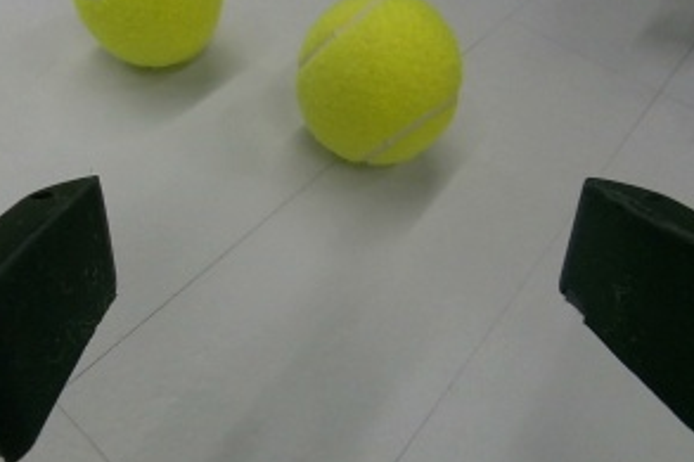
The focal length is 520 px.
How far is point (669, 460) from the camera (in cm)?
16.3
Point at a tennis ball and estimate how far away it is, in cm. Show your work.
Position in the image: (380, 58)
Opposite edges: (300, 71), (458, 85)
Apparent span = sqrt((458 - 300)^2 + (85 - 71)^2) = 159 px
True span: about 5.9 cm
Distance from the camera = focal length * true span / apparent span = 520 * 5.9 / 159 = 19.3 cm
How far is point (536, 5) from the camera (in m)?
0.313
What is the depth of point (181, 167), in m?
0.218
